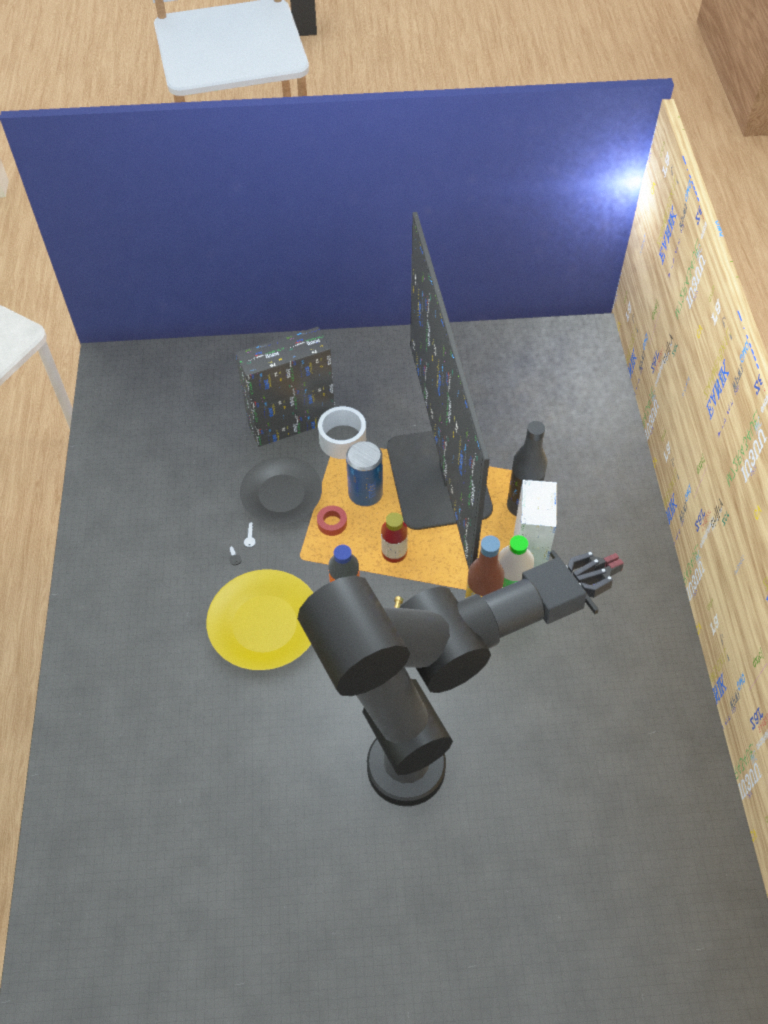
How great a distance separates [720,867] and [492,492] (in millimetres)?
762

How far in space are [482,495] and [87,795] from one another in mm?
784

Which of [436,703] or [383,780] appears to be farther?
[436,703]

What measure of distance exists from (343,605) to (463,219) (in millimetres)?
1098

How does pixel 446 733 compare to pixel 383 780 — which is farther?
pixel 383 780

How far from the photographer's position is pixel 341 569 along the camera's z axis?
177.8 centimetres

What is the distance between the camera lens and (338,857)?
161.7 centimetres

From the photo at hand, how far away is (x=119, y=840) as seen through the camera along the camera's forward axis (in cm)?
163.5

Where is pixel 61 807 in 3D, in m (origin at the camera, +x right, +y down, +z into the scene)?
(-0.508, 0.466, 1.664)

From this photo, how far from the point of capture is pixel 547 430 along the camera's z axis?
2.079 meters

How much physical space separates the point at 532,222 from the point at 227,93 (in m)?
2.296

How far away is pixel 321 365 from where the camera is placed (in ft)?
6.393

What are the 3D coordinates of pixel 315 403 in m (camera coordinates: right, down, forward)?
(-0.132, -0.208, 2.027)

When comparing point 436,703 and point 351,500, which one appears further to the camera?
point 351,500

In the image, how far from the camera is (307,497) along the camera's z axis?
1.983 meters

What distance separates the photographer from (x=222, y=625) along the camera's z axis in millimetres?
1831

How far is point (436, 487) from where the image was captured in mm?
1991
